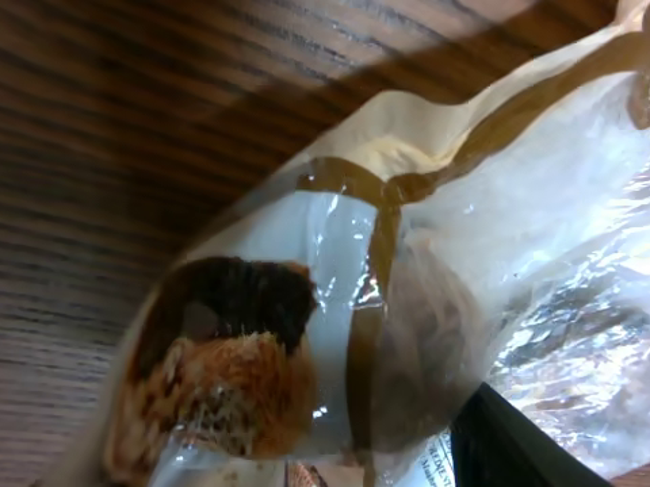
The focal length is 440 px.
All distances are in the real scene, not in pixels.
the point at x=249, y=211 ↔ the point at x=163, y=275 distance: 0.022m.
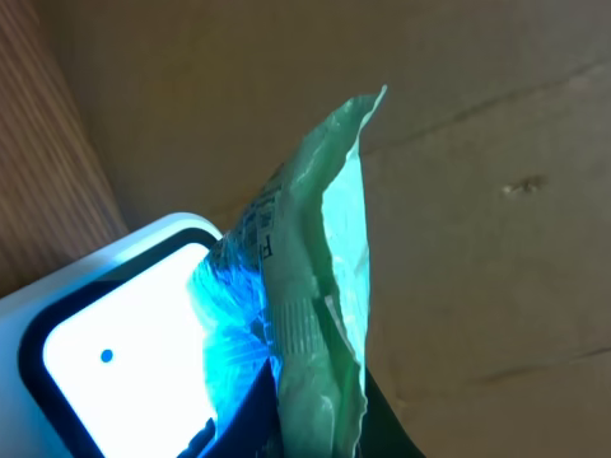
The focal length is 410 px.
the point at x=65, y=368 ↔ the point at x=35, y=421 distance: 0.014m.
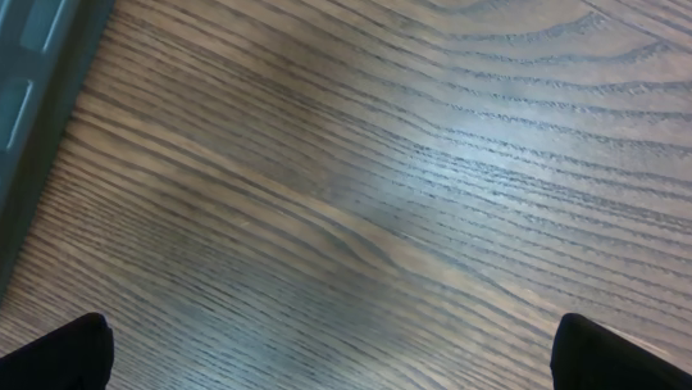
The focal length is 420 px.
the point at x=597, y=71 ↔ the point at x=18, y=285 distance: 0.282m.
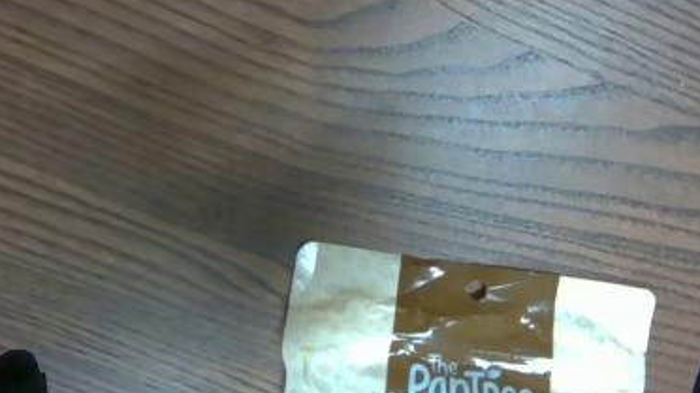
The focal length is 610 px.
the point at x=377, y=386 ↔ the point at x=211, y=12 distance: 0.173m.
